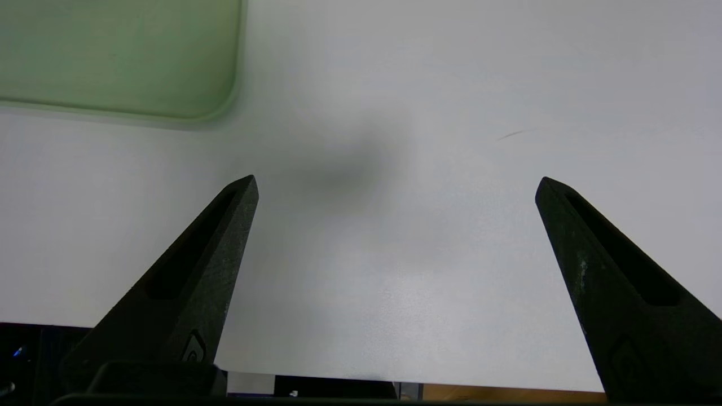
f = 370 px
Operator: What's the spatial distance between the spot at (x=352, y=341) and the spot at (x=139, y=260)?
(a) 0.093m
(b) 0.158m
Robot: b
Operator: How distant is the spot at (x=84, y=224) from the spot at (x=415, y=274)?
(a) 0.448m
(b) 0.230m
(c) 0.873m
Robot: b
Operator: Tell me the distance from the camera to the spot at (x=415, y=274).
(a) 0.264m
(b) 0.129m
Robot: a
